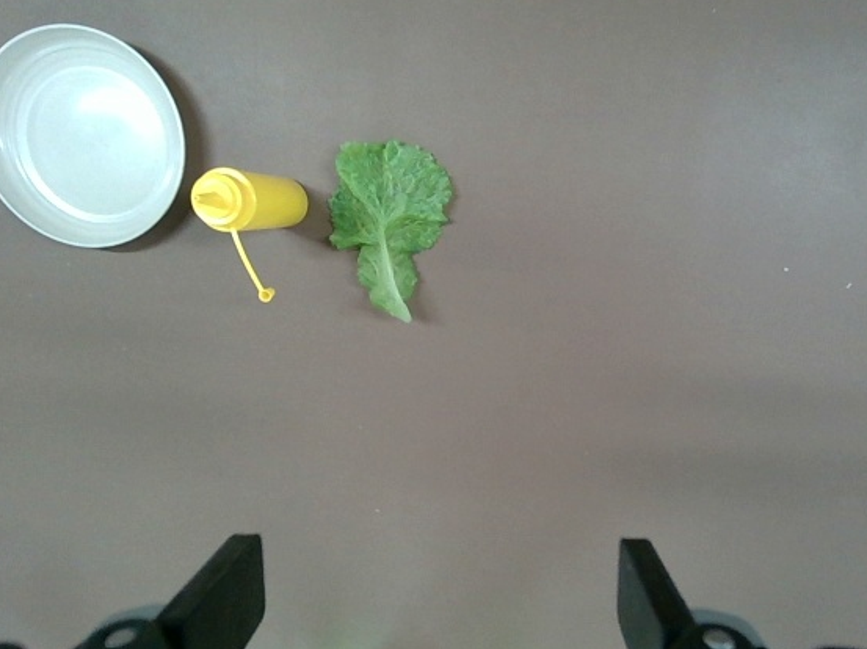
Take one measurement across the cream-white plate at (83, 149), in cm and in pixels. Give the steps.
Actual size ≈ 19.9 cm
Edge pixels: (83, 27), (83, 245)
Size in pixels = 245 - 27 = 218 px
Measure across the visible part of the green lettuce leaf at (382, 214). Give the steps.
Actual size ≈ 13.4 cm
Edge pixels: (359, 277), (408, 145)
Size in pixels = sqrt((408 - 359)^2 + (277 - 145)^2) = 141 px
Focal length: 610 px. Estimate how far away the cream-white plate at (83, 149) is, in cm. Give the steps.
Distance = focal length * actual size / size in pixels = 610 * 19.9 / 218 = 55.7 cm
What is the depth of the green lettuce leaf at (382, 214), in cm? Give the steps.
Distance = focal length * actual size / size in pixels = 610 * 13.4 / 141 = 58.0 cm
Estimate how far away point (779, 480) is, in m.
0.638
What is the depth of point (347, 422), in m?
0.639
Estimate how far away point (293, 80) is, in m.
0.571
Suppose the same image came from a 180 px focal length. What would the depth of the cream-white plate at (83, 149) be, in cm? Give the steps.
Distance = focal length * actual size / size in pixels = 180 * 19.9 / 218 = 16.4 cm
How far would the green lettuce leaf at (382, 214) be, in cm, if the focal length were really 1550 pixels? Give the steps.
Distance = focal length * actual size / size in pixels = 1550 * 13.4 / 141 = 147.3 cm
